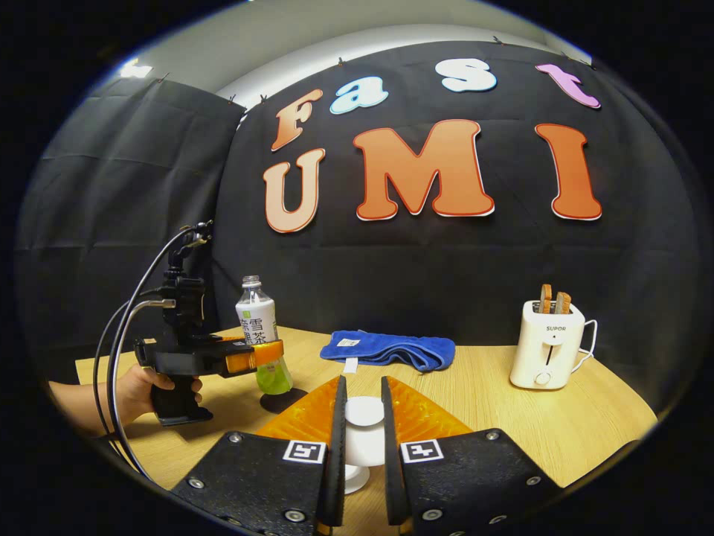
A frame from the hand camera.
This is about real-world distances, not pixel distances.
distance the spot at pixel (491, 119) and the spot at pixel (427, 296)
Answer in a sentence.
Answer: I'd say 573 mm.
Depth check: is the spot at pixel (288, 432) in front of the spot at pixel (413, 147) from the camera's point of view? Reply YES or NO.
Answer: YES.
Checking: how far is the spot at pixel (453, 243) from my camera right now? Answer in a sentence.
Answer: The camera is 530 mm from the spot at pixel (453, 243).
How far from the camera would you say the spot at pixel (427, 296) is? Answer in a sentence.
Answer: The depth is 580 mm.
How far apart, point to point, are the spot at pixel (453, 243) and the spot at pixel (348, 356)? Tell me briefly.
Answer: Close to 398 mm.
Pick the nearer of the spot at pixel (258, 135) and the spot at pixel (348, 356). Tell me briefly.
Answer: Going with the spot at pixel (348, 356).
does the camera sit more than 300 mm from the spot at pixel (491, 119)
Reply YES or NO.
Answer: YES.
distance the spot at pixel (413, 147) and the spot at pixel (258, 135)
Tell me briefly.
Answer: About 812 mm apart.
